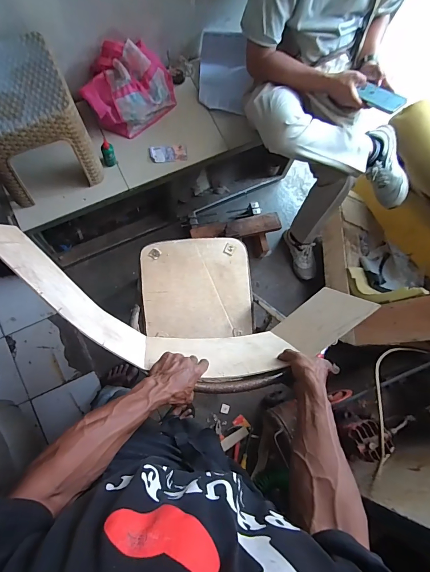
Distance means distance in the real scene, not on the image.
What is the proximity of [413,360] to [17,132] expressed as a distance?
1365 mm

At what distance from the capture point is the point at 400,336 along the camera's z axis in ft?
3.729

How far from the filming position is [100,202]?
1134 millimetres

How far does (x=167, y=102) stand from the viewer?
1198 mm

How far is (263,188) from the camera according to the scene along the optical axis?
1632mm

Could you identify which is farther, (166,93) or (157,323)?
(166,93)

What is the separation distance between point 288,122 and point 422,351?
0.830m

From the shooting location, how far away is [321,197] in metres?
1.294

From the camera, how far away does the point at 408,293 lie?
1.153m

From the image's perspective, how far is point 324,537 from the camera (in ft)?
1.092

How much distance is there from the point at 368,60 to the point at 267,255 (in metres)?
0.708

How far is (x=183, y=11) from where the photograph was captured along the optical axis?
1155 millimetres

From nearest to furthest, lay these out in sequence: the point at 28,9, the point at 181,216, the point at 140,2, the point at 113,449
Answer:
the point at 113,449, the point at 28,9, the point at 140,2, the point at 181,216

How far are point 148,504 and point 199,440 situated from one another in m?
0.316

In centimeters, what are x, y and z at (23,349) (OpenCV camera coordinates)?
(-80.4, 27.1, 123.1)

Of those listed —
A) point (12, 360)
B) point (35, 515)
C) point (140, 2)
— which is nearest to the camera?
point (35, 515)

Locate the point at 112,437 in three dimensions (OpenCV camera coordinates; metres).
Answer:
(-0.145, 0.214, 0.415)

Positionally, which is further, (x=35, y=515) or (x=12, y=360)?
(x=12, y=360)

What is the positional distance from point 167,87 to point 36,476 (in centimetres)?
123.3

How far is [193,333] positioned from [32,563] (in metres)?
0.829

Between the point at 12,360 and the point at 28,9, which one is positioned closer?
the point at 28,9

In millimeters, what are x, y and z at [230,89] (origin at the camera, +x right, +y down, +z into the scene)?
(39, -685, 1251)

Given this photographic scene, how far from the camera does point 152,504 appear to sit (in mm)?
296
